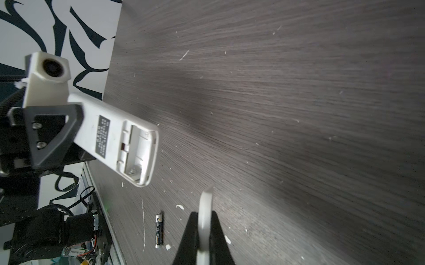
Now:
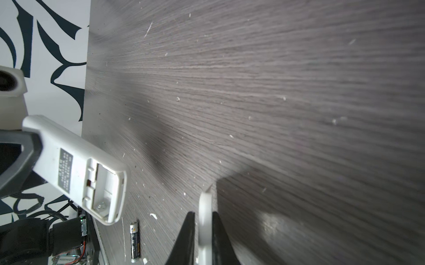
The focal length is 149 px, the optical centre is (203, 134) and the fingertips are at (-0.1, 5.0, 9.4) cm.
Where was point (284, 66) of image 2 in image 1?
[298, 100]
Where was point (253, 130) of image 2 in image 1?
[274, 141]
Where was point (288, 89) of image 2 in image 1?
[301, 115]
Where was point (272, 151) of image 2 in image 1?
[288, 155]
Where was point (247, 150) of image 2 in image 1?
[269, 154]
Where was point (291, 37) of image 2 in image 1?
[303, 83]
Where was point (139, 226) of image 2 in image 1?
[164, 217]
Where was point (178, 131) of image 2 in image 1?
[210, 138]
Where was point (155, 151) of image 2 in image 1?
[185, 153]
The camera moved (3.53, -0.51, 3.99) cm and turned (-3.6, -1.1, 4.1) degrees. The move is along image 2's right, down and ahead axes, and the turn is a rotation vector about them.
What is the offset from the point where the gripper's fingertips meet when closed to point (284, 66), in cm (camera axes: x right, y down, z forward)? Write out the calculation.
In image 1: (298, 100)
Lens distortion: small
Corrected for the turn = (298, 100) rotated by (3.6, 1.1, -4.1) degrees = (301, 82)
Shift in x = 301 - 284 = 17 px
Pixels from centre = 301 - 203 = 98 px
Depth = (focal length · move right - pixels from centre · move ahead) / shift = (149 · 3.53 - 98 · 3.99) / 17 = (525.97 - 391.02) / 17 = 134.95 / 17 = 7.9 cm
Right of the camera ≈ 4.3 cm
Down from the camera ≈ -3.4 cm
Offset = (right, down, depth) - fingertips = (4.3, -3.4, 7.9) - (-0.1, 5.0, 9.4) = (4.4, -8.4, -1.5) cm
Between the fingers? no
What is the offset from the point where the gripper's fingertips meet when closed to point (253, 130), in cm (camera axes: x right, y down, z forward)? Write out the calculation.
In image 1: (274, 141)
Lens distortion: small
Corrected for the turn = (274, 141) rotated by (3.6, 1.1, -4.1) degrees = (278, 126)
Shift in x = 278 - 253 = 25 px
Pixels from centre = 278 - 203 = 75 px
Depth = (focal length · move right - pixels from centre · move ahead) / shift = (149 · 3.53 - 75 · 3.99) / 25 = (525.97 - 299.25) / 25 = 226.72 / 25 = 9.1 cm
Right of the camera = (x - centre x) · depth / focal length = (253 - 203) · 9.1 / 149 = 3.1 cm
Down from the camera = (y - centre y) · depth / focal length = (130 - 134) · 9.1 / 149 = -0.2 cm
Offset = (right, down, depth) - fingertips = (3.1, -0.2, 9.1) - (-0.1, 5.0, 9.4) = (3.2, -5.2, -0.3) cm
Between the fingers? no
